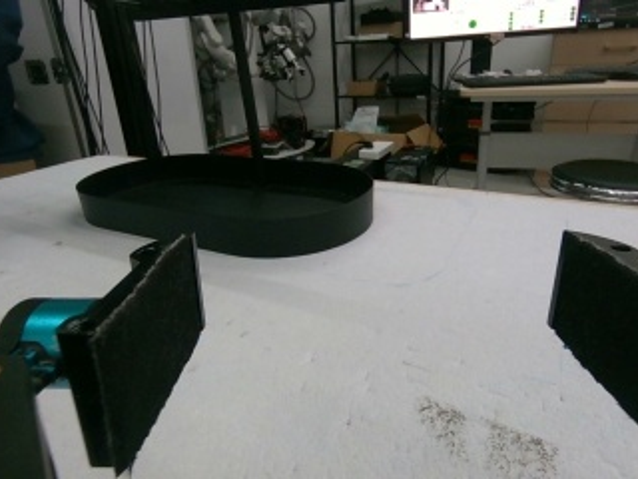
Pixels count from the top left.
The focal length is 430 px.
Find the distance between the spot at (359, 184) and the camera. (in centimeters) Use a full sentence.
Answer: In this image, the depth of the spot at (359, 184) is roughly 40 cm.
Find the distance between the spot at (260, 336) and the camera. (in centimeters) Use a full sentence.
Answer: In this image, the depth of the spot at (260, 336) is roughly 23 cm.
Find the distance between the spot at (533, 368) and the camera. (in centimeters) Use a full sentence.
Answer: In this image, the depth of the spot at (533, 368) is roughly 19 cm.
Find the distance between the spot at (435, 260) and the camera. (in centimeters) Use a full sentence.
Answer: In this image, the depth of the spot at (435, 260) is roughly 29 cm.
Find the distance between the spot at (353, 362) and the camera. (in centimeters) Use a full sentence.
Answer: In this image, the depth of the spot at (353, 362) is roughly 20 cm.
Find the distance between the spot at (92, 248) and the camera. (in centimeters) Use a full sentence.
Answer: In this image, the depth of the spot at (92, 248) is roughly 35 cm.
